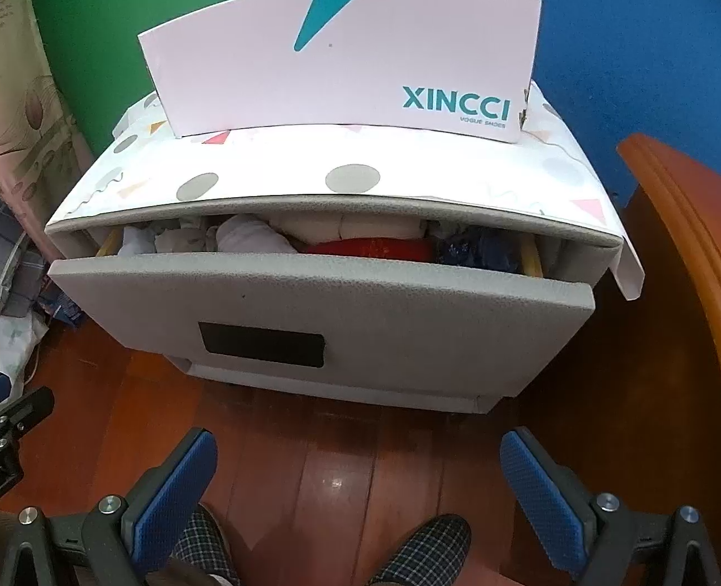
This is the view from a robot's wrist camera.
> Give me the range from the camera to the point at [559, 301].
6.6 inches.
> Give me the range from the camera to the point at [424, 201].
7.2 inches.
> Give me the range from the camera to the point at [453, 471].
19.4 inches.
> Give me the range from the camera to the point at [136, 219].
8.3 inches.
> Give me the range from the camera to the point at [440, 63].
7.0 inches.
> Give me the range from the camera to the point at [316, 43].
7.2 inches.
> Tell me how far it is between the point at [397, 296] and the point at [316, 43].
6.9 inches.
